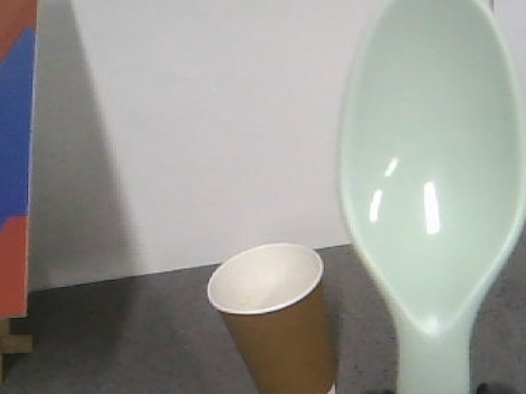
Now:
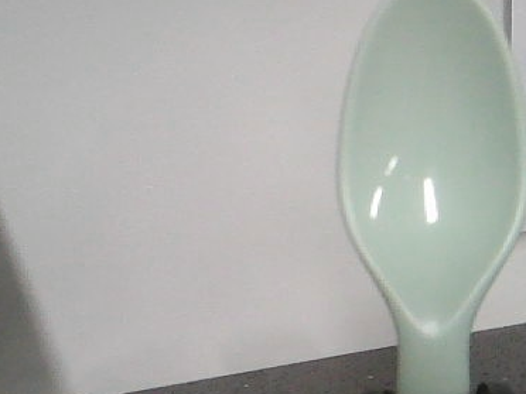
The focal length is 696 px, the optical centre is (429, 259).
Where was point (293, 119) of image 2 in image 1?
[327, 37]
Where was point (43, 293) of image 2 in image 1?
[129, 177]
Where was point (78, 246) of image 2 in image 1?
[159, 138]
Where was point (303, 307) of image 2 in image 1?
[331, 198]
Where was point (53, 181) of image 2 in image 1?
[143, 83]
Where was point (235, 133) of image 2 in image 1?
[283, 48]
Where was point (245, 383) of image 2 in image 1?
hidden
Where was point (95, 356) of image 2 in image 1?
[166, 234]
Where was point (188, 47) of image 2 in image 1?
out of view
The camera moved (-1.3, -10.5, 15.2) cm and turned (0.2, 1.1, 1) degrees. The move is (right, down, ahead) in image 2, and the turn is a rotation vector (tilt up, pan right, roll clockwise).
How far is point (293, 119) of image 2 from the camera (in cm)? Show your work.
In image 1: (327, 37)
Lens distortion: small
Without the rotation = (327, 37) rotated by (-0.2, -1.1, -1) degrees = (310, 41)
Disparity in y = 41 − 119 = -78 px
Pixels from centre = 41 − 259 = -218 px
Depth = (focal length × move down − pixels from centre × move ahead) / disparity = (696 × (-10.5) − (-218) × 15.2) / (-78) = (-7308 − (-3313.6)) / (-78) = -3994.4 / (-78) = 51.2 cm
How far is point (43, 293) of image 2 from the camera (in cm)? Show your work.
In image 1: (129, 177)
Lens distortion: small
Without the rotation = (129, 177) rotated by (-0.2, -1.1, -1) degrees = (112, 184)
Disparity in y = 184 − 293 = -109 px
Pixels from centre = 184 − 259 = -75 px
Depth = (focal length × move down − pixels from centre × move ahead) / disparity = (696 × (-10.5) − (-75) × 15.2) / (-109) = (-7308 − (-1140)) / (-109) = -6168 / (-109) = 56.6 cm
